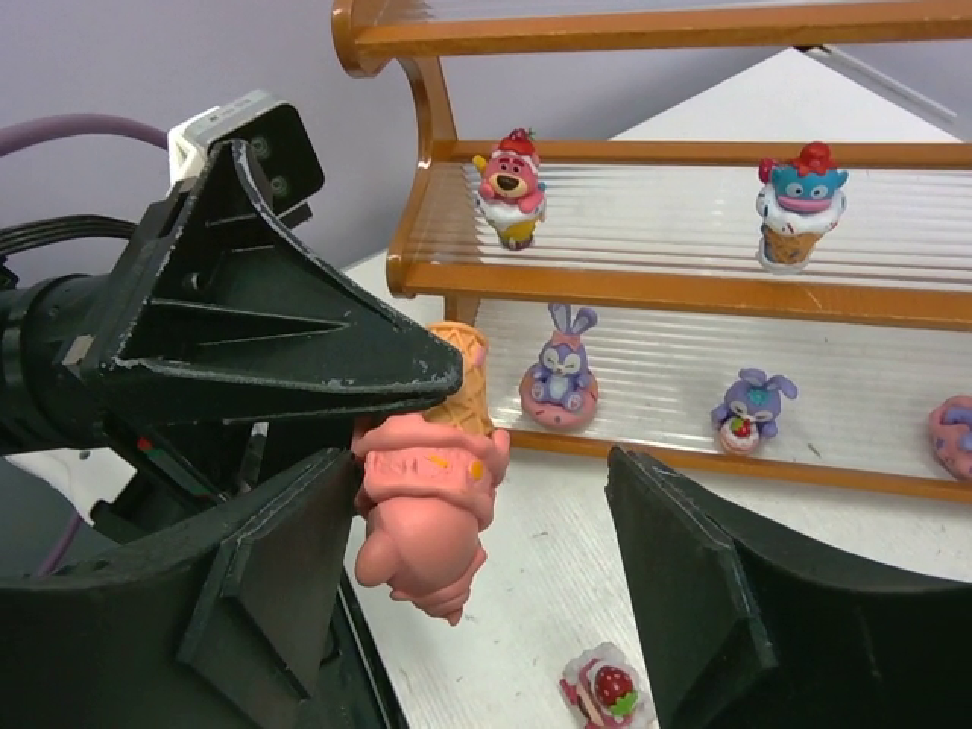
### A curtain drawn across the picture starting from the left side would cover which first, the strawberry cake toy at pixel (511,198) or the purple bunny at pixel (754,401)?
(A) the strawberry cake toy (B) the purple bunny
(A) the strawberry cake toy

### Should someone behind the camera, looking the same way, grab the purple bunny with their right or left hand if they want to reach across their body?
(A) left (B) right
(A) left

